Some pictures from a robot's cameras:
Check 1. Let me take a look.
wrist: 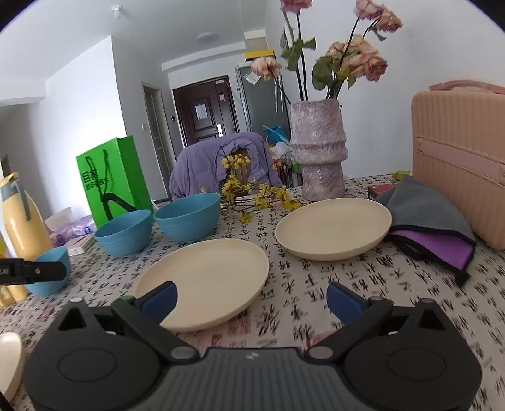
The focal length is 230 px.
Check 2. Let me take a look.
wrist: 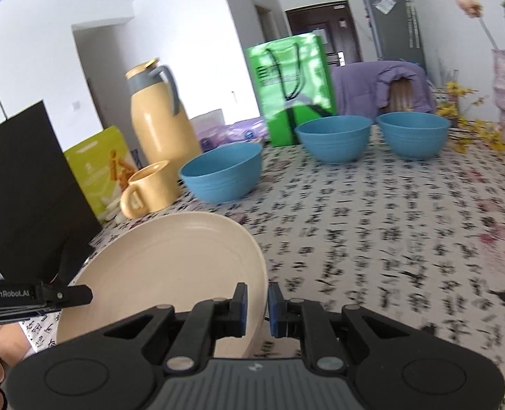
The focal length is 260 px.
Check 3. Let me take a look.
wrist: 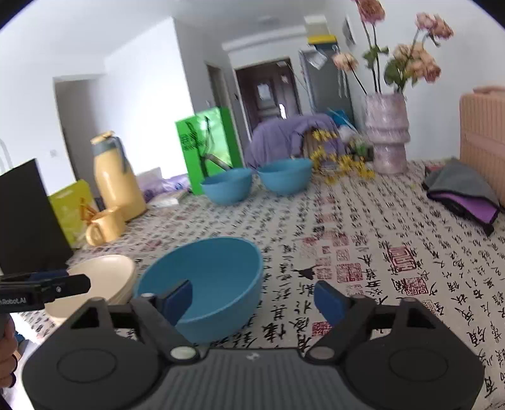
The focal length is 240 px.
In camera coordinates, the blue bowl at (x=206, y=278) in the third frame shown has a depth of 12.0 inches.
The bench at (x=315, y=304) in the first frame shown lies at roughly 10.2 inches from the camera.
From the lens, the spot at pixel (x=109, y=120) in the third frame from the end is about 90.9 inches away.
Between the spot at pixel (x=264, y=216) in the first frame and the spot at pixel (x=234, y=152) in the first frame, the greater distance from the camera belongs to the spot at pixel (x=234, y=152) in the first frame.
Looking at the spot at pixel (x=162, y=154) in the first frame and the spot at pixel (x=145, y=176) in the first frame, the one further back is the spot at pixel (x=162, y=154) in the first frame.
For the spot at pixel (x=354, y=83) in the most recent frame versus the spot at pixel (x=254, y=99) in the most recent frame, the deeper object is the spot at pixel (x=254, y=99) in the most recent frame.
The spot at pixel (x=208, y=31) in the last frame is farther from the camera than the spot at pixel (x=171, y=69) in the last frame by 21.8 inches.
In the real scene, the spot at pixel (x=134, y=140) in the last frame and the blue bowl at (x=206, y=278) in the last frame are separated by 138.2 inches, point to point.
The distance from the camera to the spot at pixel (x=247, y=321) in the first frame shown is 10.0 inches.
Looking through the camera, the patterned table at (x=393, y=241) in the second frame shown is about 9.9 inches away.
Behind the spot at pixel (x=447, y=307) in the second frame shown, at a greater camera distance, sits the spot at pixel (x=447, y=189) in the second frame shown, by 5.6 inches.
